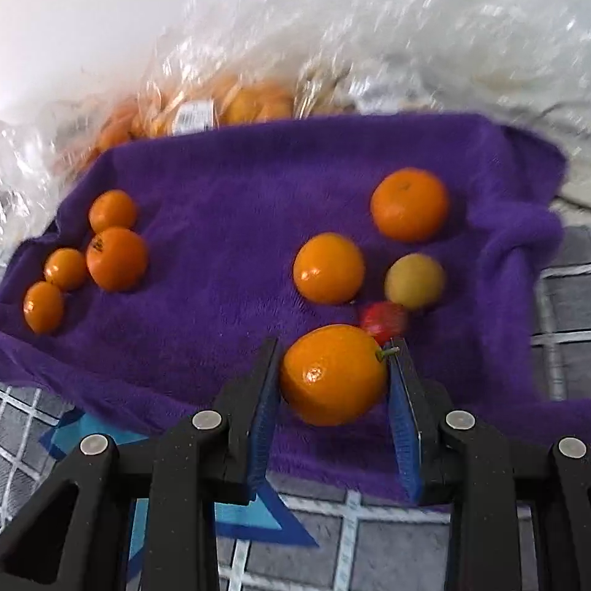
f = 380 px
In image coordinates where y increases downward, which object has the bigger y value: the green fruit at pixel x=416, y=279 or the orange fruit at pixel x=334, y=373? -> the orange fruit
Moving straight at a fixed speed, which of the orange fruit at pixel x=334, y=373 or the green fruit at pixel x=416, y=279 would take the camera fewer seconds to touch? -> the orange fruit
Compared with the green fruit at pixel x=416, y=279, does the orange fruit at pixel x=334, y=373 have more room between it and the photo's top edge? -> yes
